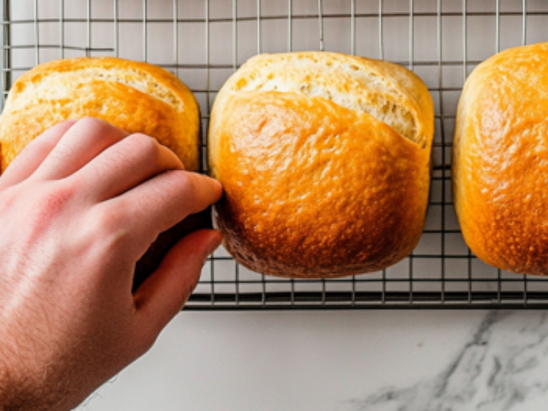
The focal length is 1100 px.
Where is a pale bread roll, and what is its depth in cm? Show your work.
Position in the image: (102, 102)
Opposite edges: (7, 100), (197, 108)
Size in pixels = sqrt((197 - 7)^2 + (108 - 100)^2) = 190 px
True size ≈ 8.9 cm
Depth = focal length * true size / size in pixels = 1100 * 8.9 / 190 = 51.5 cm
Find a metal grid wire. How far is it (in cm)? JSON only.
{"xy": [384, 32], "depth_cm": 57.3}
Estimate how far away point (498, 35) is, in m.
0.572
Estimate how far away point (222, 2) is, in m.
0.574
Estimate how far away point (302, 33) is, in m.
0.574
